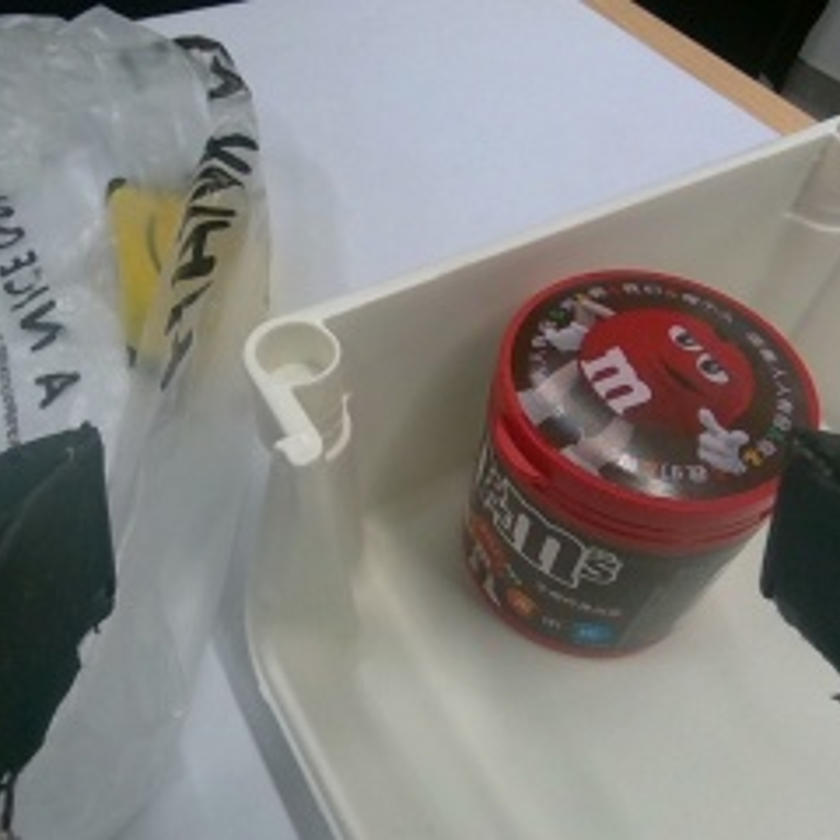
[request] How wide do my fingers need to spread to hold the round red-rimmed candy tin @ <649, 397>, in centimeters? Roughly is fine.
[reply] 6 cm
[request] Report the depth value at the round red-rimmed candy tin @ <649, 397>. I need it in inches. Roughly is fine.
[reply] 6 in
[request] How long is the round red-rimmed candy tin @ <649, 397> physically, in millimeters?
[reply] 92 mm
